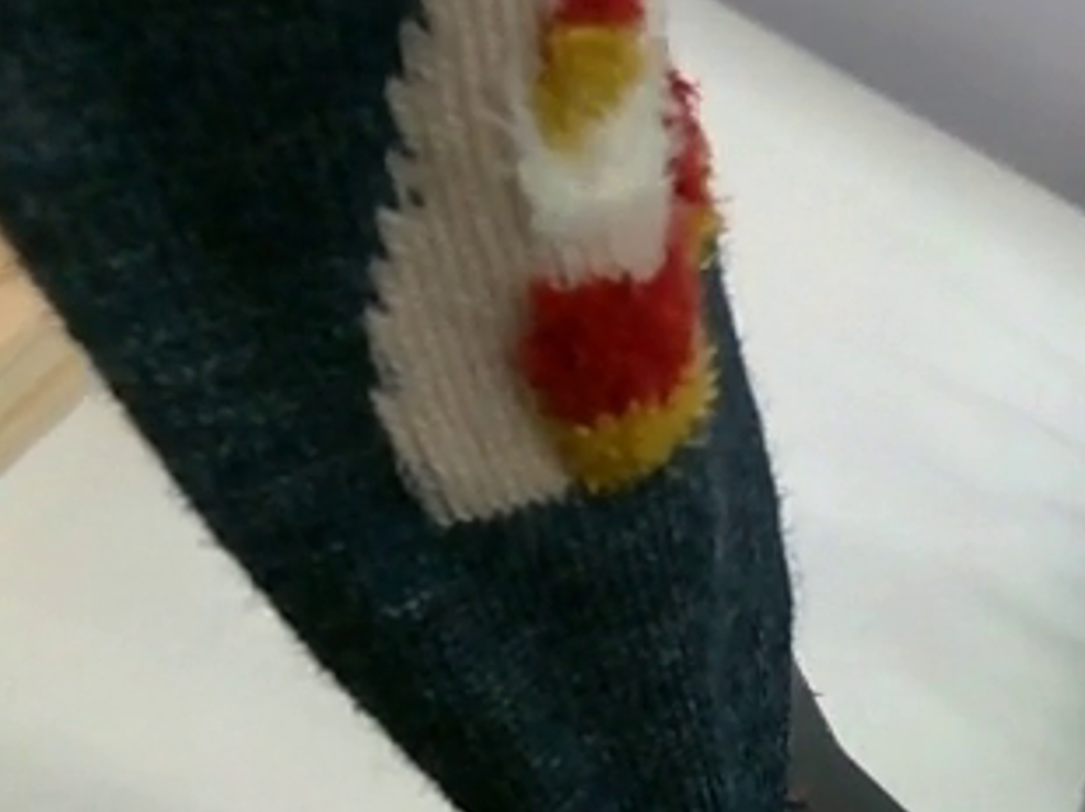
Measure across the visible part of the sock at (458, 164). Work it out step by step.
True span ≈ 2.3 cm
Opposite edges: (107, 382), (663, 37)
Apparent span = √((663 − 107)² + (382 − 37)²) = 654 px
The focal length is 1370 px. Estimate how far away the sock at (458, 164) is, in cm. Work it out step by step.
Distance from the camera = focal length × true span ÷ apparent span = 1370 × 2.3 ÷ 654 = 4.8 cm
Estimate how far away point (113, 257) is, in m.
0.045
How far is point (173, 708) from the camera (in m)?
0.373
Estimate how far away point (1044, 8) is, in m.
0.644
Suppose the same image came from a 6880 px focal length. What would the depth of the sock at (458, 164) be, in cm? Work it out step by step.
Distance from the camera = focal length × true span ÷ apparent span = 6880 × 2.3 ÷ 654 = 24.2 cm
